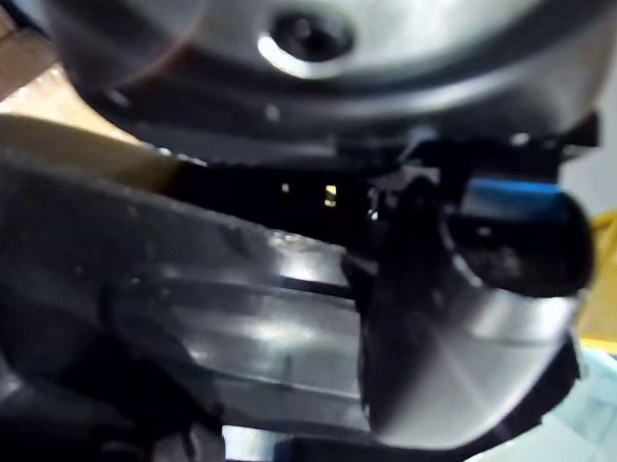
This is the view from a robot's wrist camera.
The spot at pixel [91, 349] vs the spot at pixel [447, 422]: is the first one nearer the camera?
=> no
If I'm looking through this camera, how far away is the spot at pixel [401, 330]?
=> 2.4 in
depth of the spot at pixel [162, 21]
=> 1.8 in
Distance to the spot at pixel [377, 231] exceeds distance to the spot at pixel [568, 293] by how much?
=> 2.1 in
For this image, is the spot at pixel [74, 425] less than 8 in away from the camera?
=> yes
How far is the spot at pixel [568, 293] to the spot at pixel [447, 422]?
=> 1.5 in
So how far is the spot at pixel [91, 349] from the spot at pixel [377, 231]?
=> 4.6 in
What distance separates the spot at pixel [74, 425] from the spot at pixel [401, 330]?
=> 5.7 in
